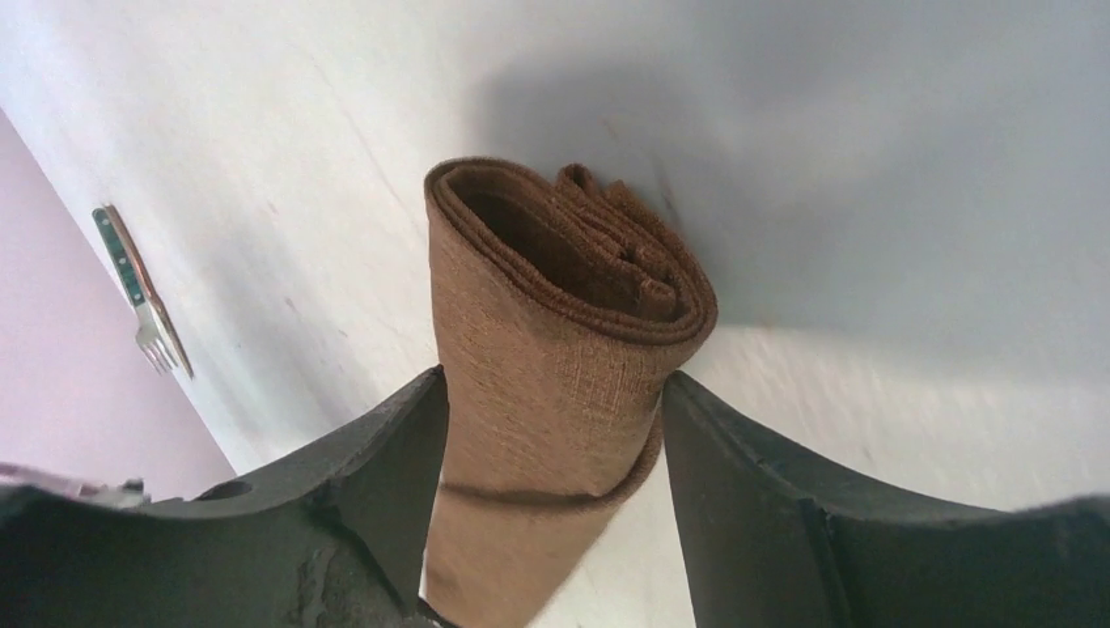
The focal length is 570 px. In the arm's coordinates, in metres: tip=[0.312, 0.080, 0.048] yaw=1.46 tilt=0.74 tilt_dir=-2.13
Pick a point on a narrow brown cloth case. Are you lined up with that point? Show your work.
Narrow brown cloth case: at (537, 386)
Spot straight below the gripper: (553, 378)
Gap right in the image ≈ 0.001 m
Gap up in the image ≈ 0.001 m
Image right, in the arm's axes = (cos(yaw), sin(yaw)) = (cos(1.46), sin(1.46)) = (0.111, 0.994)
Image up, in the arm's axes = (-sin(yaw), cos(yaw)) = (-0.994, 0.111)
Move = gap right × image right + gap up × image up = 0.001 × (0.111, 0.994) + 0.001 × (-0.994, 0.111) = (-0.001, 0.001) m
Target = tip + move = (0.312, 0.080) + (-0.001, 0.001) = (0.311, 0.081) m
Length of the move = √((-0.001)² + 0.001²) = 0.001 m
Lined up (within 0.02 m)? 0.001 < 0.02, so yes
